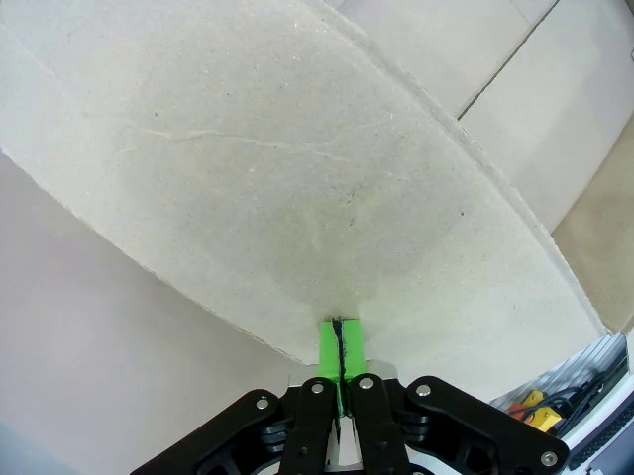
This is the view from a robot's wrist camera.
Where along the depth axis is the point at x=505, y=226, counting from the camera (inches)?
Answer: 4.5 inches
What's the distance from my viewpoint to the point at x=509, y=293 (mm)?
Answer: 133 millimeters
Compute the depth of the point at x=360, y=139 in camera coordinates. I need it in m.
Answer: 0.103 meters
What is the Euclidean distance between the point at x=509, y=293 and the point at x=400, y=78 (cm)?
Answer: 9.7 centimeters
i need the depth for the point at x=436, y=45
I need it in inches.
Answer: 7.0 inches
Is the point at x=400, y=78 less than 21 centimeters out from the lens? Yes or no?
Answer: yes
